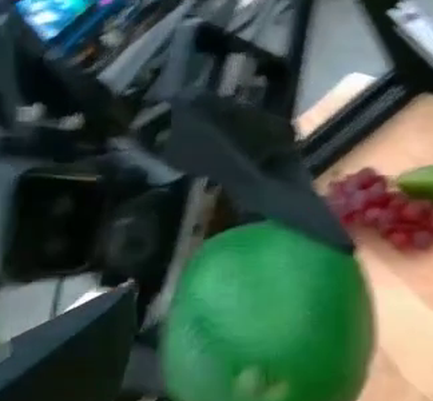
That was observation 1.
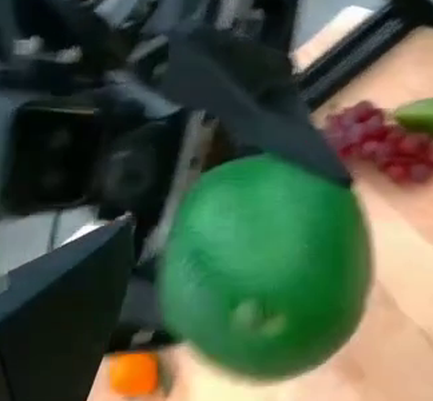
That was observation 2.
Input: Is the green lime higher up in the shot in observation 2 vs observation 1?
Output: yes
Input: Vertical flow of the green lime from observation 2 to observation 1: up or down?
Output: down
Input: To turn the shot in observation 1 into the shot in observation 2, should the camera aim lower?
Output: yes
